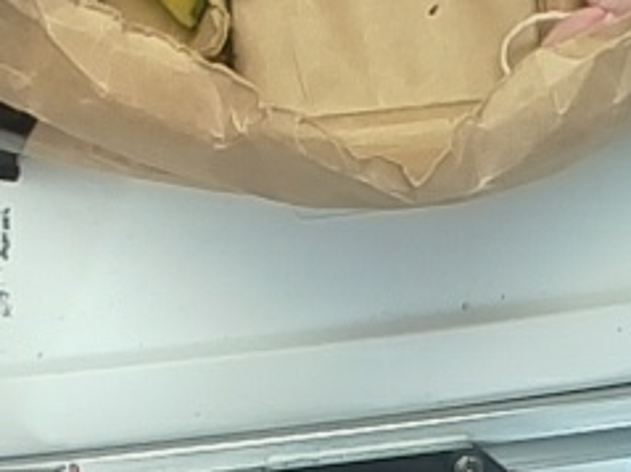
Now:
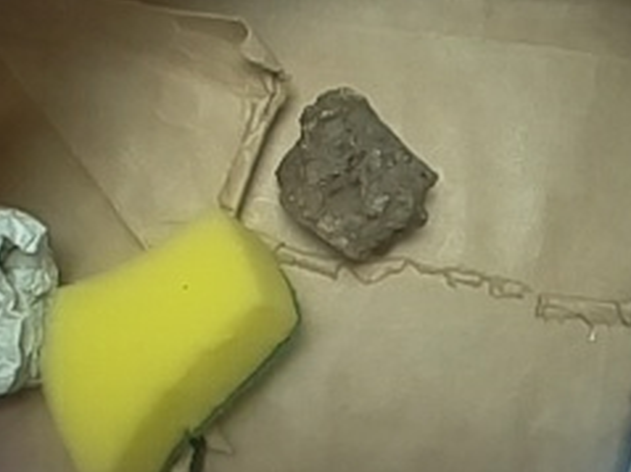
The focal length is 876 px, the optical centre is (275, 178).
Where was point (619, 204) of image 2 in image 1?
out of view
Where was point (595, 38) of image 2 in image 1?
out of view
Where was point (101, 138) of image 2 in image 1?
out of view
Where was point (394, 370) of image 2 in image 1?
out of view
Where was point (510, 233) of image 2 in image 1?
out of view
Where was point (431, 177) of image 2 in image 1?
out of view
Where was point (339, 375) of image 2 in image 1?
out of view
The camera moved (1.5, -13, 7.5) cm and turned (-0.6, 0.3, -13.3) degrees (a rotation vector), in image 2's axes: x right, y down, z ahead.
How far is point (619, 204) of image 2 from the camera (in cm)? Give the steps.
In image 1: out of view, so can't triangulate
Estimated depth ≈ 21.9 cm
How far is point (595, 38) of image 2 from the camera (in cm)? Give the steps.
In image 1: out of view, so can't triangulate
Estimated depth ≈ 22.4 cm
